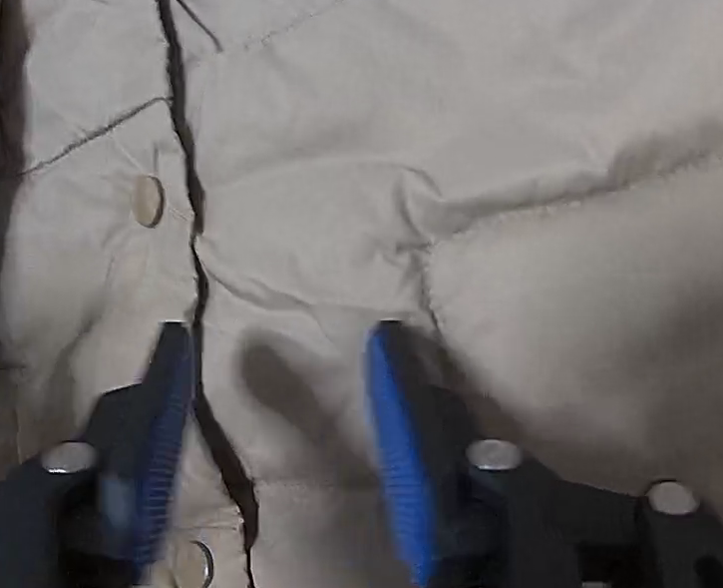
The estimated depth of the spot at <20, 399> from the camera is 17.2 cm.
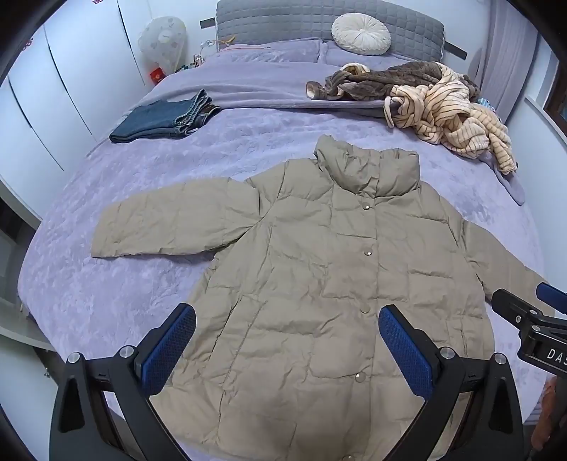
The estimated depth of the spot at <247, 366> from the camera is 28.5 cm.
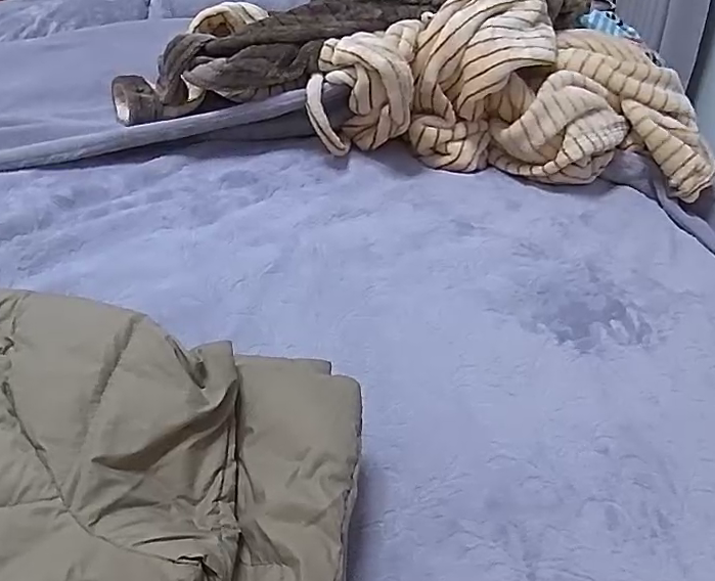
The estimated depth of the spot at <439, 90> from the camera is 66.9 cm.
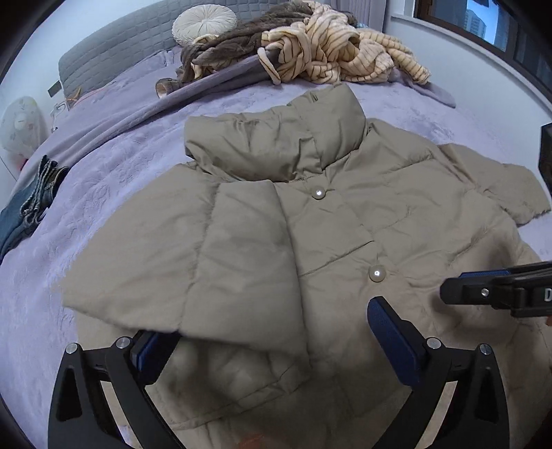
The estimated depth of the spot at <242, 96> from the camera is 39.1 cm.
